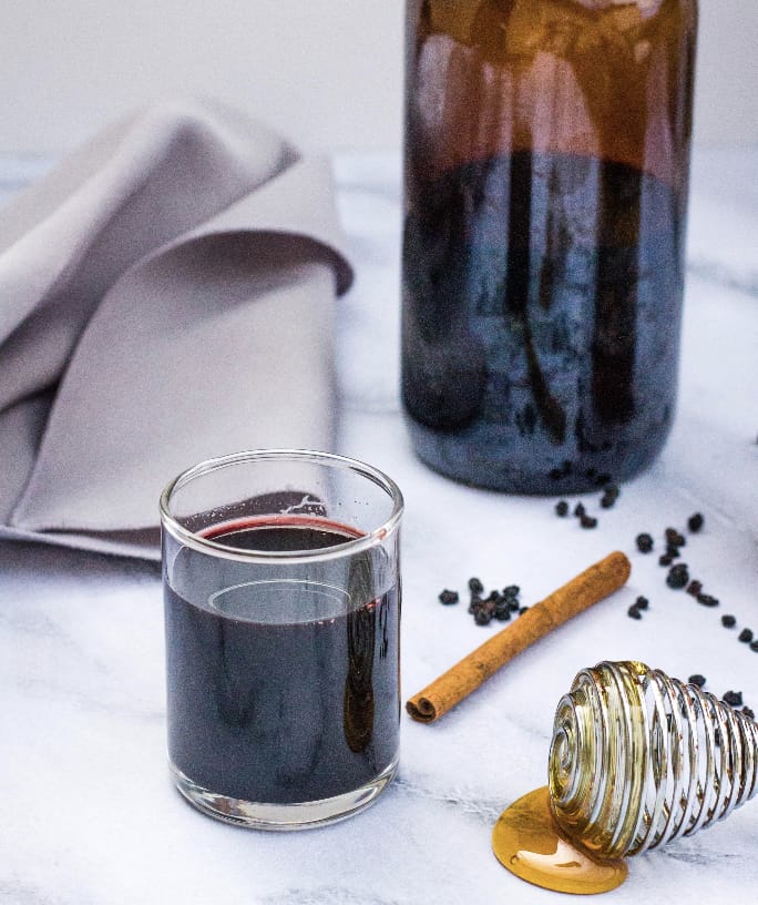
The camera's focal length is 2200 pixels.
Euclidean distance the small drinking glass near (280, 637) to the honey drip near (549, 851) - 9 centimeters
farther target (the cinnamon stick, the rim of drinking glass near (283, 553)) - The cinnamon stick
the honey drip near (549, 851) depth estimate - 54 centimeters
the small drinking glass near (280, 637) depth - 52 centimeters
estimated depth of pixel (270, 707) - 53 centimeters
